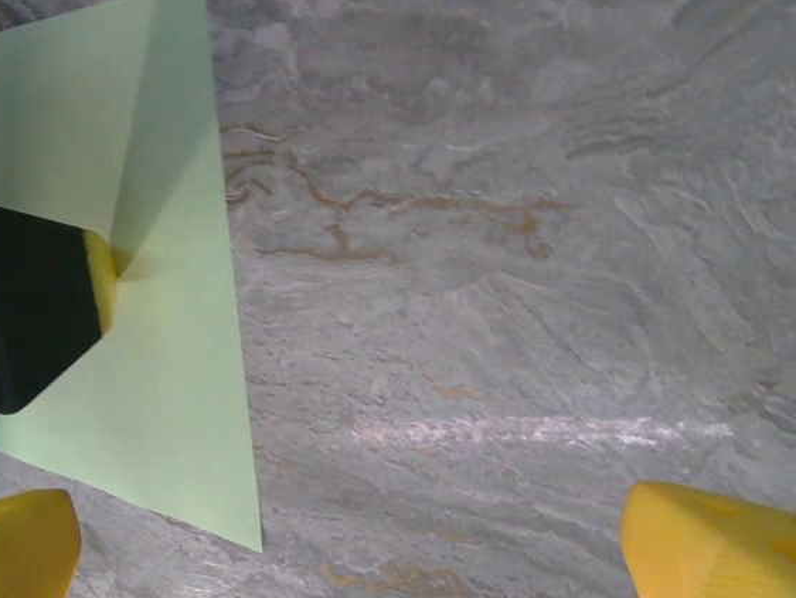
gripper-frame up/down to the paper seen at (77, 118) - 1.9 inches up
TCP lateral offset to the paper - 3.9 inches left
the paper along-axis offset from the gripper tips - 5.6 inches
